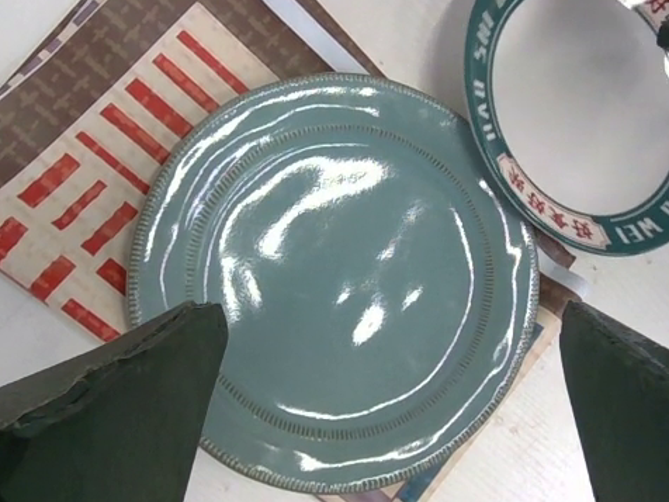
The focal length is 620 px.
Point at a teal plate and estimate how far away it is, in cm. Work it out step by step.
Location: (329, 224)
Edges: (230, 102), (438, 462)
Span in pixels = √((438 − 230)² + (462 − 102)²) = 416 px
True span ≈ 22.4 cm
Distance from the camera = focal length × true span ÷ span in pixels = 620 × 22.4 ÷ 416 = 33.4 cm
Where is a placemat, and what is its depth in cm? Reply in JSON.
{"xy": [31, 183], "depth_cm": 29.5}
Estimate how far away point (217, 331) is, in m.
0.15
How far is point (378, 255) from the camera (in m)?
0.35
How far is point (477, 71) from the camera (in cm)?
35.2
